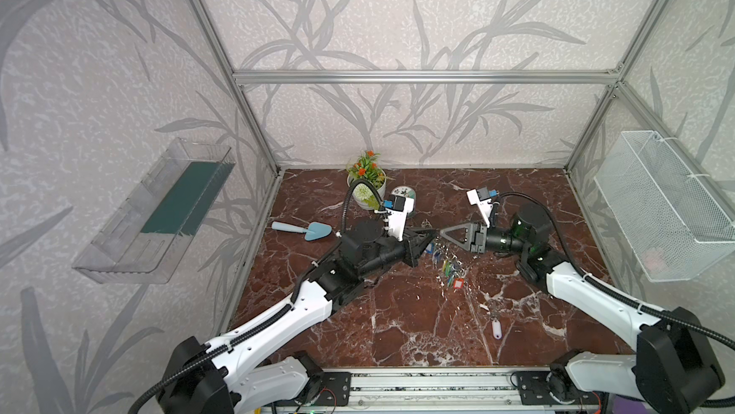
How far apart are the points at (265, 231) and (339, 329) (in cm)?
43.5
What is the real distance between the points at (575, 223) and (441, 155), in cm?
54.3
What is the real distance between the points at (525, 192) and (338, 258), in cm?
81.8
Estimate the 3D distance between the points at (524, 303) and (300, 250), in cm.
70.9
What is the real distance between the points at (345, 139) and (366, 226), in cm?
69.6
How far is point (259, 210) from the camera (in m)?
1.170
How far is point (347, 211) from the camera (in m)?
0.547
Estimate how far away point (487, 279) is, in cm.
94.0
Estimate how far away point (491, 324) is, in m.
0.853
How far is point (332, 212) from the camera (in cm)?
110.3
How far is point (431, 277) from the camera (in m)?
0.947
